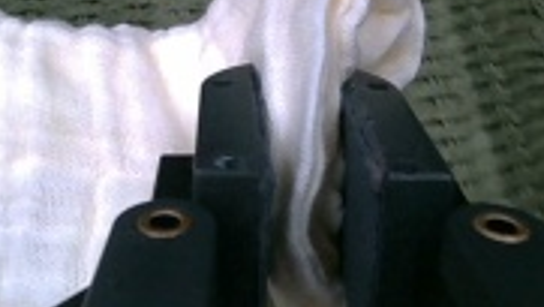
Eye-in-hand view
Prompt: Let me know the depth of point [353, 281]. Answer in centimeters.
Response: 8.2 centimeters.

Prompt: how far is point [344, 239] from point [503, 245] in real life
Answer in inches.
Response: 0.9 inches.

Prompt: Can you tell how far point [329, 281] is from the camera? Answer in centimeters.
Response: 8.9 centimeters.

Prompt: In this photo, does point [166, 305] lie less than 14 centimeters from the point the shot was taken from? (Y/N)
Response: Y.

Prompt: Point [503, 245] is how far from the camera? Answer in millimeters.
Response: 67 millimeters.

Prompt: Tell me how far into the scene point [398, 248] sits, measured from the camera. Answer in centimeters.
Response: 7.4 centimeters.

